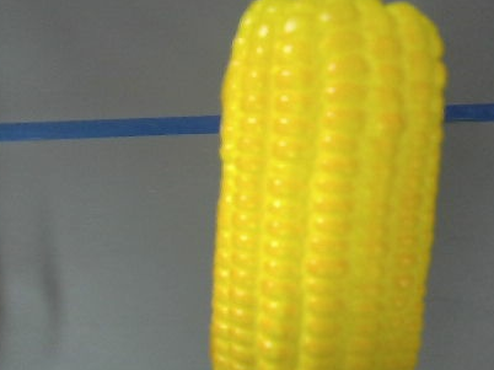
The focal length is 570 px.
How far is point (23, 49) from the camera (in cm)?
31.3
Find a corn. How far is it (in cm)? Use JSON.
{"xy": [332, 94], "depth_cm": 11.0}
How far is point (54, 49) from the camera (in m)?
0.31
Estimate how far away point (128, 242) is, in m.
0.32
